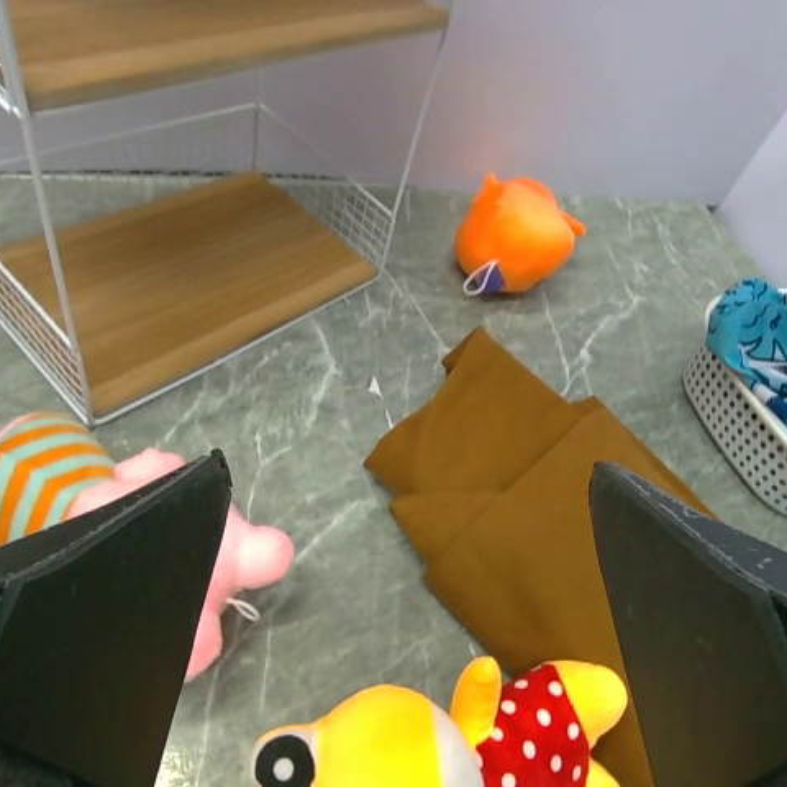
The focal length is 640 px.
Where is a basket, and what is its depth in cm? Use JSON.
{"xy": [766, 454], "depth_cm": 56.4}
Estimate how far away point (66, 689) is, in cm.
8.5
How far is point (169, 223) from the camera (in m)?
0.593
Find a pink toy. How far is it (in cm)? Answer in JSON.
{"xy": [256, 553], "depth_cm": 36.3}
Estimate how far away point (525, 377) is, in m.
0.505
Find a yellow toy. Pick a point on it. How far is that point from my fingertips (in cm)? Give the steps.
Where the fingertips would meet: pixel (408, 474), depth: about 14.9 cm
Yellow toy: pixel (525, 730), depth: about 34.9 cm
Ahead = object depth - fingertip depth = 34.9 - 14.9 = 20.0 cm
Right of the fingertips: about 5.6 cm
Down from the fingertips: about 16.5 cm
Straight-line distance = sqrt(ahead^2 + right^2 + down^2) = sqrt(20.0^2 + 5.6^2 + 16.5^2) = 26.5 cm
